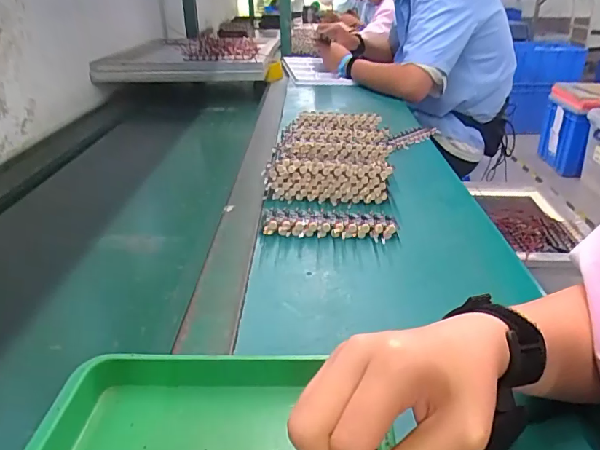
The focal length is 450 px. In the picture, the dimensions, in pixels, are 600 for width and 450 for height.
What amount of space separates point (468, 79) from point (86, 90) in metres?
0.995

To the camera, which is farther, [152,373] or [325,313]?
[325,313]

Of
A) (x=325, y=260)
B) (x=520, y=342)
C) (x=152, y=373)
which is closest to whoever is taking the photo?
(x=520, y=342)

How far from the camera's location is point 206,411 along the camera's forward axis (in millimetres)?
318

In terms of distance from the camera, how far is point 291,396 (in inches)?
12.99

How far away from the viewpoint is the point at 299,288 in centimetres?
45.5

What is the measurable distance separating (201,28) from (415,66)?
1642 millimetres

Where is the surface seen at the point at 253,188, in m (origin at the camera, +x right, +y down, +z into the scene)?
(-0.067, -0.052, 0.665)

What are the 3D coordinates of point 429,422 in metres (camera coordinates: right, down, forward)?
(0.058, 0.088, 0.198)

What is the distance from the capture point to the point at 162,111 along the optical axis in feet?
3.665

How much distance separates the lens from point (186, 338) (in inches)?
15.19

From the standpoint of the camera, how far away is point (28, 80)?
90.5 centimetres

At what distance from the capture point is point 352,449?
0.580ft

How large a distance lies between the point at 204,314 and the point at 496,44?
3.811ft

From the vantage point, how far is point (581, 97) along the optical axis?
237.1cm

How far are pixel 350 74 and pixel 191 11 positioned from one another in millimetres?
1239

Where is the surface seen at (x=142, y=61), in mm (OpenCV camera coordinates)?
(-382, -398, 1133)

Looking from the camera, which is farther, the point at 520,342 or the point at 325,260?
the point at 325,260

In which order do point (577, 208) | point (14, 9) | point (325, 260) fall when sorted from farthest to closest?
point (577, 208), point (14, 9), point (325, 260)

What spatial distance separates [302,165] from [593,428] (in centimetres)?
43.5

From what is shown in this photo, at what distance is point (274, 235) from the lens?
0.532 metres

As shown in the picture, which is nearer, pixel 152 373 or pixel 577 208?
pixel 152 373

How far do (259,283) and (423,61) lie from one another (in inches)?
34.27
